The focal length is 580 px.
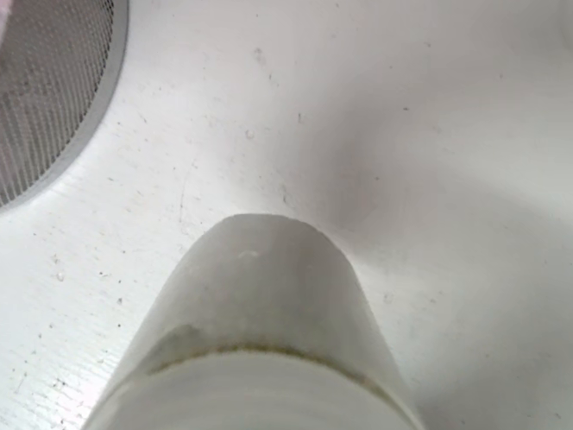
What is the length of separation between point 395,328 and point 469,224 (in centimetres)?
5.2

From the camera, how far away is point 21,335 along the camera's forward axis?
27.6 cm

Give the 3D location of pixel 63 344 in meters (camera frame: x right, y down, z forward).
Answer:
(-0.106, 0.056, 0.274)

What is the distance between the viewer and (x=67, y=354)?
0.274 metres

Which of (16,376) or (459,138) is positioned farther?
(16,376)

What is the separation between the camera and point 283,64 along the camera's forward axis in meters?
0.256

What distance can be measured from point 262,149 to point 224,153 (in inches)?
0.68

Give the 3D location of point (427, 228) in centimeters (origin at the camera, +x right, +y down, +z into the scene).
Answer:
(5.9, 0.4, 25.5)

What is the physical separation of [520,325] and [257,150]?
0.129m

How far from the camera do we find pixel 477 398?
257 millimetres

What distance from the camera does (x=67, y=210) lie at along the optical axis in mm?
269

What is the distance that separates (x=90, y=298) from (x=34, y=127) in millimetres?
89

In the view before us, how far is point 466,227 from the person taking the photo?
0.253m

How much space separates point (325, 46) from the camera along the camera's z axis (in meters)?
0.254

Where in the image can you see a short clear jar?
[258, 358]

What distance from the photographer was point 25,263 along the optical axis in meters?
0.273
